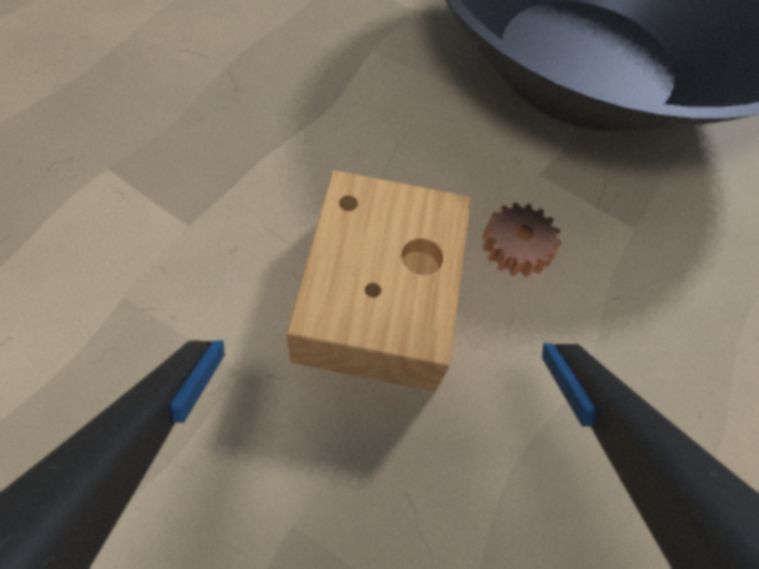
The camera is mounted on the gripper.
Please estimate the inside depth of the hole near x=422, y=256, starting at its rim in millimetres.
8 millimeters
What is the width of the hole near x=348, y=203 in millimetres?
7 millimeters
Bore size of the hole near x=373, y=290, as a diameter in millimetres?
5 millimeters
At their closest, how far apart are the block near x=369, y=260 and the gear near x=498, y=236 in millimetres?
9 millimeters
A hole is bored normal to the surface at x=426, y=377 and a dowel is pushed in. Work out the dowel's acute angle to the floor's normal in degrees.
90 degrees
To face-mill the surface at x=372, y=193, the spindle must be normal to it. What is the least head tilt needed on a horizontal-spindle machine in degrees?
90 degrees
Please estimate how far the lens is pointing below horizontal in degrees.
61 degrees
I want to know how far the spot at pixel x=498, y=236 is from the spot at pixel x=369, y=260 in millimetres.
55 millimeters
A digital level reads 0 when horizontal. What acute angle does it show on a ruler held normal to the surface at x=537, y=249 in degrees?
90 degrees
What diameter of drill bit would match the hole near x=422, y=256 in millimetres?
14 millimeters
